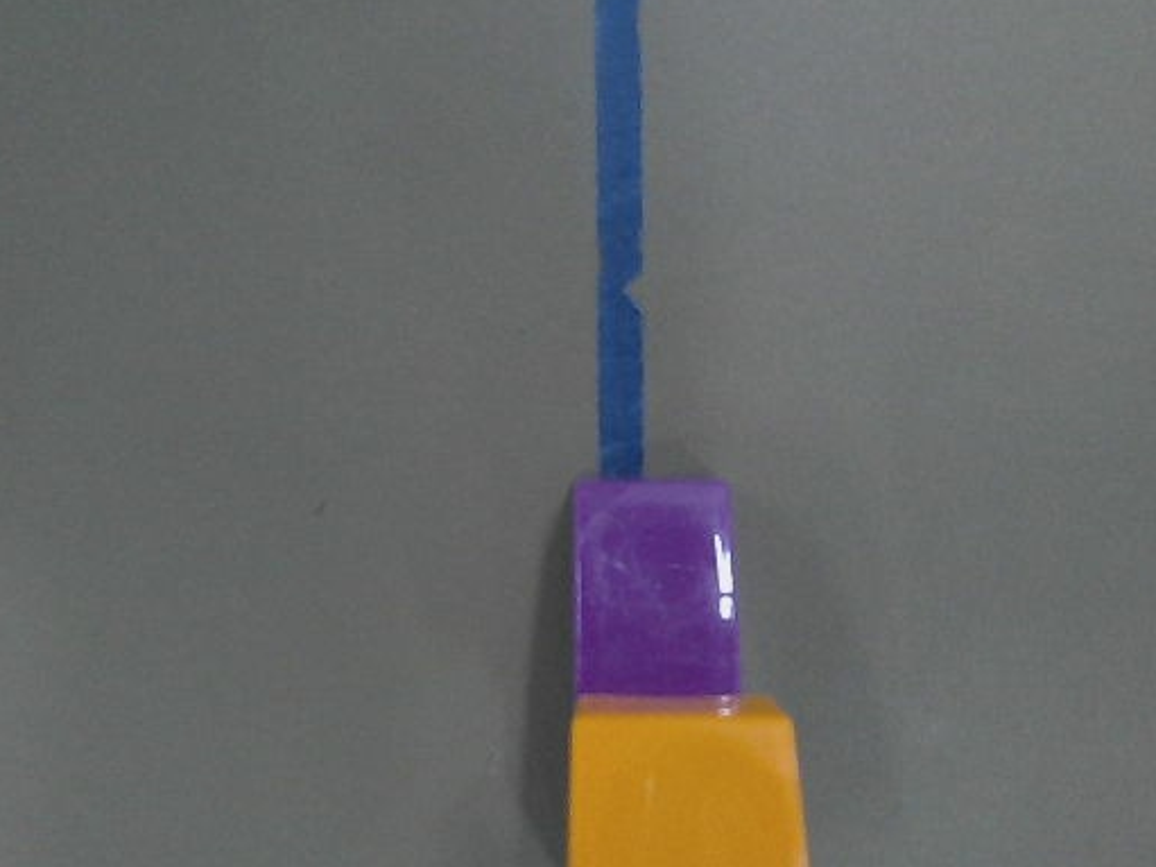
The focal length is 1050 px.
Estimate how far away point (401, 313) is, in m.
0.23
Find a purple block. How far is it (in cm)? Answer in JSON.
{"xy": [657, 630], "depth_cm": 20.4}
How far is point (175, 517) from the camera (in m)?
0.23
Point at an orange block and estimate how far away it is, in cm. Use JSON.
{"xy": [688, 825], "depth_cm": 14.8}
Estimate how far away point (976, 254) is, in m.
0.23
